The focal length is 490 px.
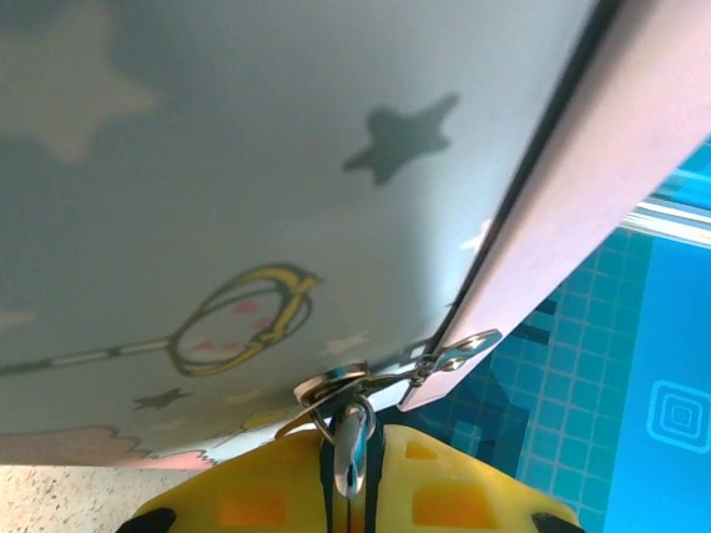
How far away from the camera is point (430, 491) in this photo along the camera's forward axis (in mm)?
69

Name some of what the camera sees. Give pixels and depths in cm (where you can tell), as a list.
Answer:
- tin [256, 166]
- padlock [351, 461]: 6.5 cm

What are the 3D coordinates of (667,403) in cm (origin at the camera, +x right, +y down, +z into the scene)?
(39.6, 17.4, 61.5)

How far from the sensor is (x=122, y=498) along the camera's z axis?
250mm

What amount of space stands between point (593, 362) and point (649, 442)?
0.11 metres

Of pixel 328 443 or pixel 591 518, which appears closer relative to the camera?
pixel 328 443

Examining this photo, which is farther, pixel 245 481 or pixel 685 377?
pixel 685 377

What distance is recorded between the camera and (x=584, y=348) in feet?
2.12

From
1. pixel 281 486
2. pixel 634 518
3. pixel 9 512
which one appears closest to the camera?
pixel 281 486

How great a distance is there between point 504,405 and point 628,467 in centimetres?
16.1

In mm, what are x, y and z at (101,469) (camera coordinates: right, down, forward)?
(-121, 97, 224)

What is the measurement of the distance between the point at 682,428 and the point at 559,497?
0.586 feet

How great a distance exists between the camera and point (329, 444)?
3.14 inches

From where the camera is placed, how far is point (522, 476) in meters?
0.60

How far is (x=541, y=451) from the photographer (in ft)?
1.99

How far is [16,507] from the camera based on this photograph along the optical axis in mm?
174

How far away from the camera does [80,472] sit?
0.676 ft

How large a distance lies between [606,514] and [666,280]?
31.9 cm
